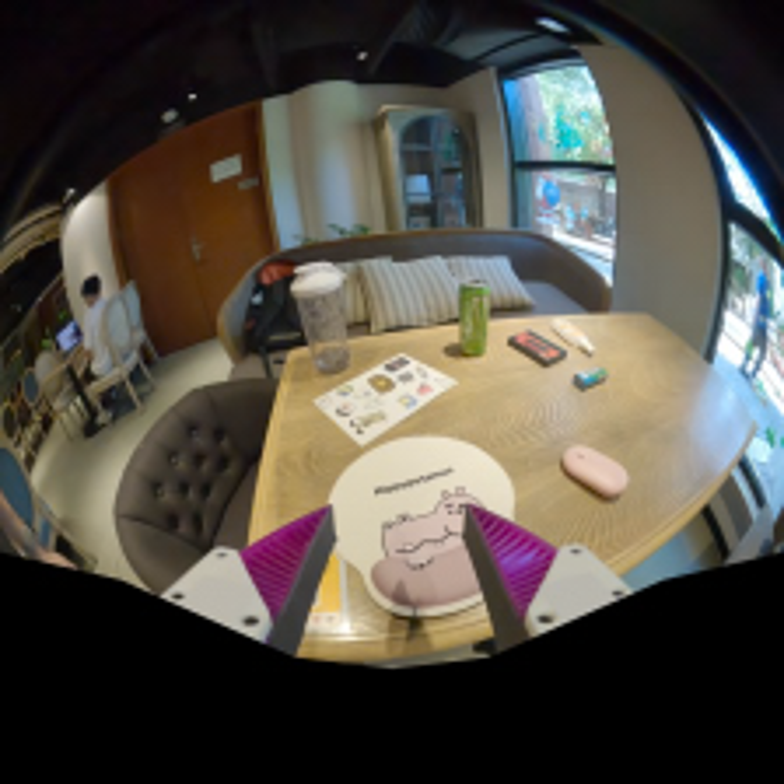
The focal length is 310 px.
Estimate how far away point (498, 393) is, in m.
0.506
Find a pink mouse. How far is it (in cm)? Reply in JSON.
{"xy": [596, 470], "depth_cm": 32.6}
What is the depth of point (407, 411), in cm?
49.2
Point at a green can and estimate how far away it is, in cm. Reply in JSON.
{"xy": [474, 320], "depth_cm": 56.1}
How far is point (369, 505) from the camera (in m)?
0.355
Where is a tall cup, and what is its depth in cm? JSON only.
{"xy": [323, 313], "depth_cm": 52.4}
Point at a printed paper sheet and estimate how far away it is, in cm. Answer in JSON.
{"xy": [379, 397], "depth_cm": 53.0}
